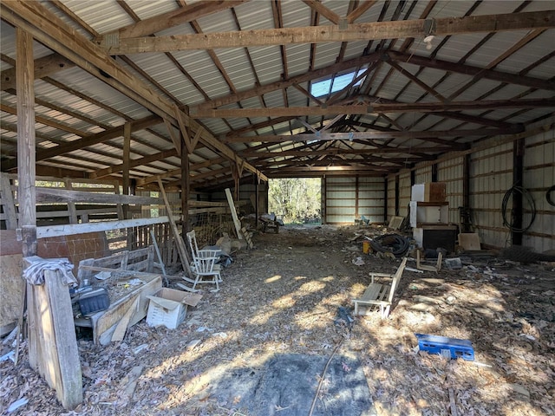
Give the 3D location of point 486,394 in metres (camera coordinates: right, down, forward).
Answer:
(1.70, 1.51, 2.21)

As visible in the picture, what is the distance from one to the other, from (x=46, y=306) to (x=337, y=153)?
460 inches

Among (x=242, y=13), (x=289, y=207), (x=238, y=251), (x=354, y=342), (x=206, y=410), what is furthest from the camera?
(x=289, y=207)

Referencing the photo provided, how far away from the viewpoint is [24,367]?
7.72 feet

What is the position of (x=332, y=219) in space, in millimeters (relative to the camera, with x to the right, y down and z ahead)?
(3646, 775, 18109)

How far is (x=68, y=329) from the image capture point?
2.07 meters

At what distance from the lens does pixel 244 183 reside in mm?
19844

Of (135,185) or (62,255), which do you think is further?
(135,185)

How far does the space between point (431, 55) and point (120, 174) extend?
11.0 metres

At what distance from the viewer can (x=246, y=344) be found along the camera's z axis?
2.92m

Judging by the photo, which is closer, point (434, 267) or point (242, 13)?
point (242, 13)

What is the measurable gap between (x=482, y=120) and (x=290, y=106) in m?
5.32

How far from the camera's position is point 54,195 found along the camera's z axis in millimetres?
2971

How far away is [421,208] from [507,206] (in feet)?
8.45

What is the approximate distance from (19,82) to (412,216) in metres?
8.60

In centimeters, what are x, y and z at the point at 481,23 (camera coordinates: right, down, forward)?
(232, -210, 311)

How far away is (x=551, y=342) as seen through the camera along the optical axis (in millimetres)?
2945

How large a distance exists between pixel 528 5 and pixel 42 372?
7.06 m

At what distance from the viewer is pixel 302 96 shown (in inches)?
295

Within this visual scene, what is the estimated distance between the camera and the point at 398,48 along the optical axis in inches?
222

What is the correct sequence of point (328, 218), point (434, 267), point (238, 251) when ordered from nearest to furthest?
1. point (434, 267)
2. point (238, 251)
3. point (328, 218)

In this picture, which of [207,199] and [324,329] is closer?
[324,329]

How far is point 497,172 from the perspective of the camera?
8.48 meters
